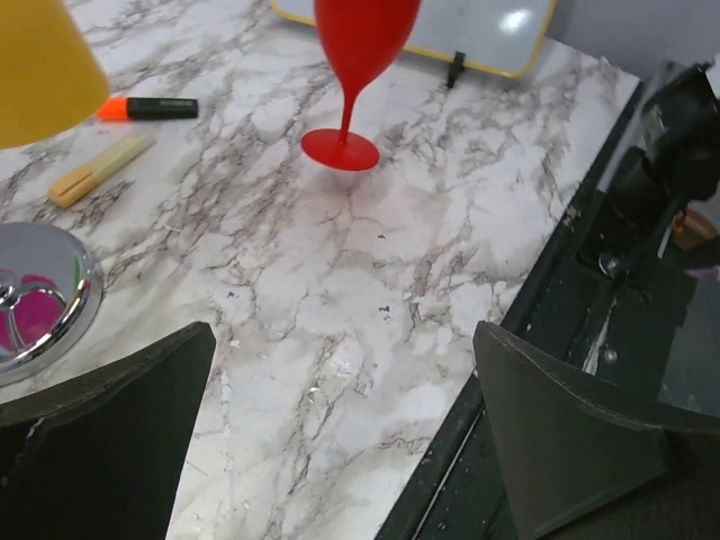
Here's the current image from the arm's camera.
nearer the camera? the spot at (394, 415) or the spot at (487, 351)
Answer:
The spot at (487, 351).
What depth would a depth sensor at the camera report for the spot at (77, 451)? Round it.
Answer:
Roughly 3 in.
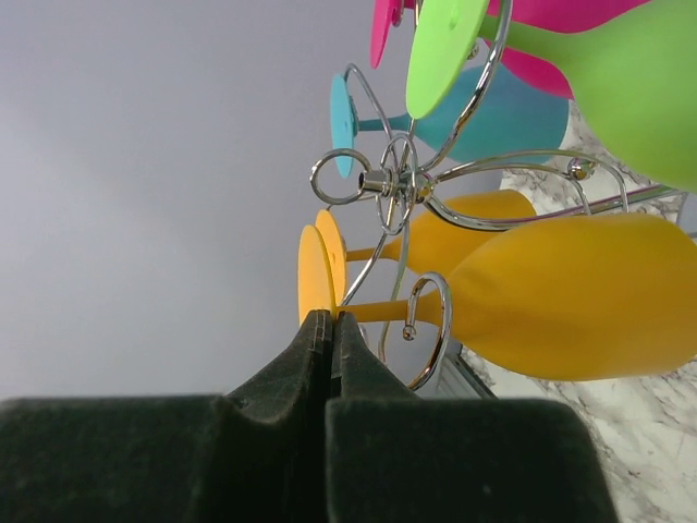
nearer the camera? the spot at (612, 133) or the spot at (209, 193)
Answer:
The spot at (612, 133).
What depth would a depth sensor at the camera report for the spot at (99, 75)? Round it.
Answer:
Roughly 22 in.
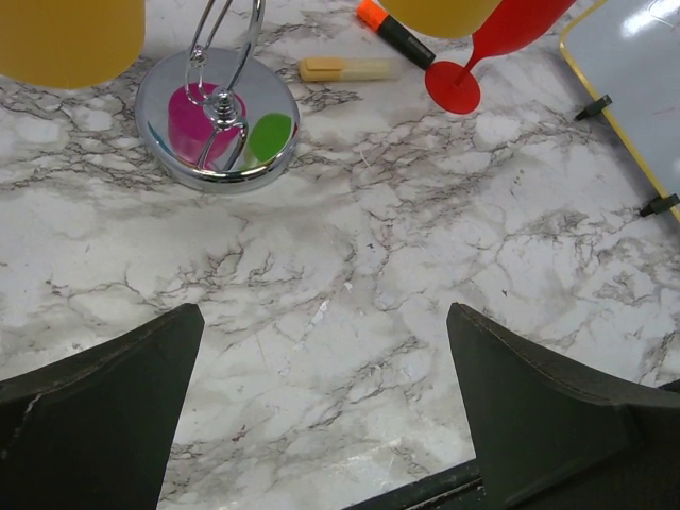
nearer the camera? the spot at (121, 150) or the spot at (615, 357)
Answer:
The spot at (121, 150).
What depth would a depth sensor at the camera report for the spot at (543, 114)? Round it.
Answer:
Roughly 21 in.
